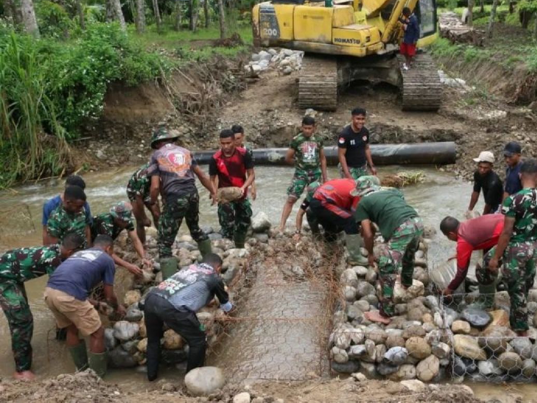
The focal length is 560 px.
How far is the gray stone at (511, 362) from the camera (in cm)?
444.5
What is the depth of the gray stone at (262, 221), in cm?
709.8
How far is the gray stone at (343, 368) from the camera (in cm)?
460.9
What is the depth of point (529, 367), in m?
4.453
